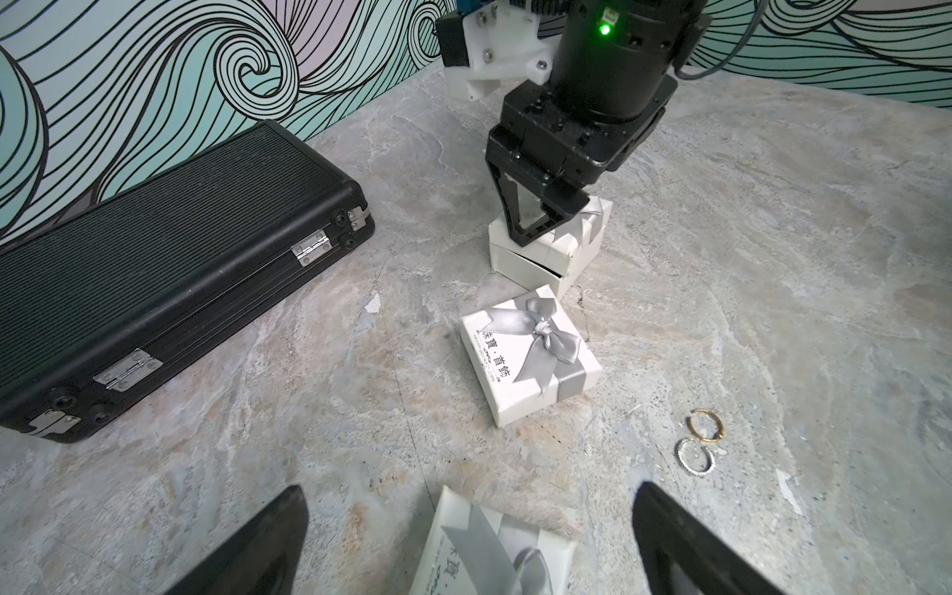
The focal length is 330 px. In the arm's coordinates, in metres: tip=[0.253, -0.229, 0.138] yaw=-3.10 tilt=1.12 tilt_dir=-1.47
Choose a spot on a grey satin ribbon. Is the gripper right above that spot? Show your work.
Grey satin ribbon: pixel (495, 553)
Going straight down, the gripper lands at: (495, 528)
Gap right in the image ≈ 0.000 m
Gap up in the image ≈ -0.010 m
Image right, in the arm's axes = (cos(yaw), sin(yaw)) = (cos(-3.10), sin(-3.10)) = (-0.999, -0.042)
Image up, in the arm's axes = (-sin(yaw), cos(yaw)) = (0.042, -0.999)
Move = gap right × image right + gap up × image up = 0.000 × (-0.999, -0.042) + (-0.010) × (0.042, -0.999) = (0.000, 0.010) m
Goal = tip + move = (0.253, -0.229) + (0.000, 0.010) = (0.253, -0.219) m
Length of the move = √(0.000² + 0.010²) = 0.010 m
Lined up (within 0.02 m)? 0.010 < 0.02, so yes
